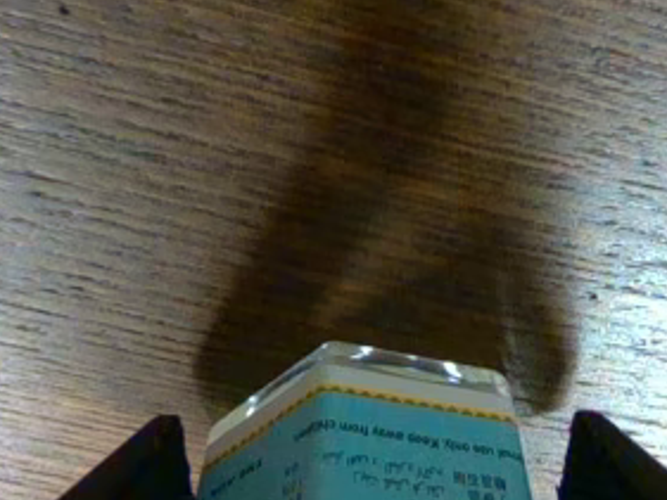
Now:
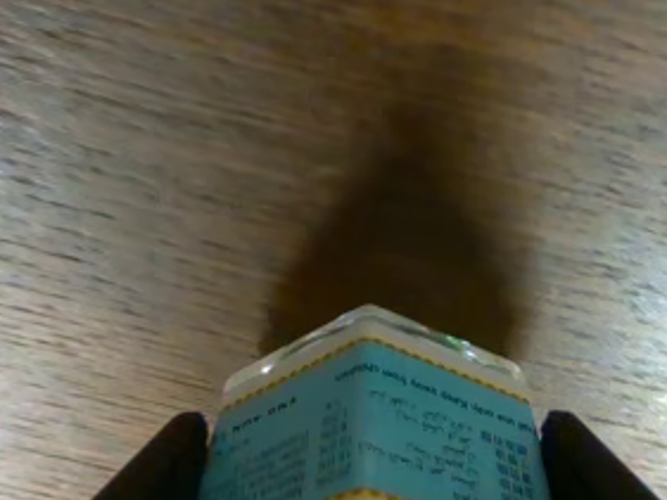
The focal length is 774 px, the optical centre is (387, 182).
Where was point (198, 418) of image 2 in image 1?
on the gripper
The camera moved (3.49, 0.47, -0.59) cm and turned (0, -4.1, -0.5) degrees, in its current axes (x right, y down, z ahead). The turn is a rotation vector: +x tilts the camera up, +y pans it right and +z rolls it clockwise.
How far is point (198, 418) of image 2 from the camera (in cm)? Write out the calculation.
Same point in image 1: it moves with the camera, so can't triangulate
Depth by eye ~ 9.4 cm
